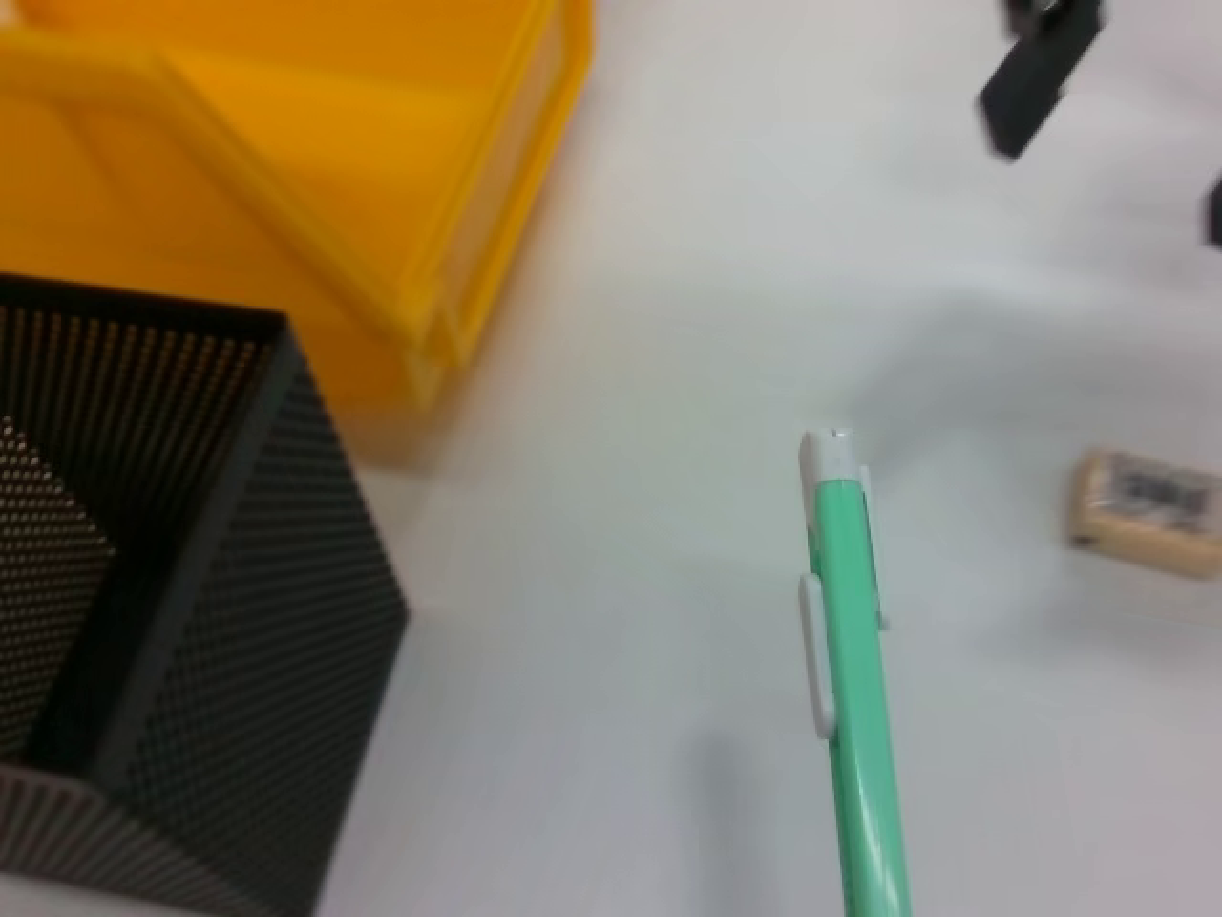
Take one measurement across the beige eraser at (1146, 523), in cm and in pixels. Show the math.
Physical size ≈ 2.4 cm
Opposite edges: (1136, 565), (1162, 463)
Apparent size = √((1162 − 1136)² + (565 − 463)²) = 105 px
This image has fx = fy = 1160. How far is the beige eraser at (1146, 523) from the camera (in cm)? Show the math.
Depth = focal length × physical size ÷ apparent size = 1160 × 2.4 ÷ 105 = 26.5 cm
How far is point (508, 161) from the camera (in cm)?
28.1
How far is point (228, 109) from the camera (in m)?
0.35
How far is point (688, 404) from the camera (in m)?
0.29
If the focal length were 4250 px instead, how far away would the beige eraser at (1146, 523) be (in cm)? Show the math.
Depth = focal length × physical size ÷ apparent size = 4250 × 2.4 ÷ 105 = 97.1 cm
